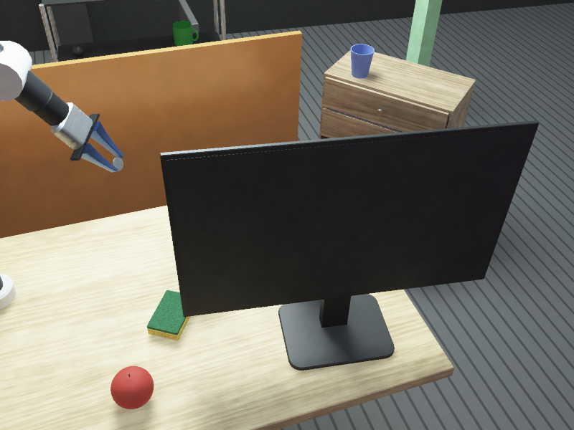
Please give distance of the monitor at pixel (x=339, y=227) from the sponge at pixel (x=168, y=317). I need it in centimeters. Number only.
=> 43
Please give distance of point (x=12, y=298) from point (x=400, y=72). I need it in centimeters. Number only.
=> 169
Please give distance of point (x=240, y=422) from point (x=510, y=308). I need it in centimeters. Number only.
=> 164
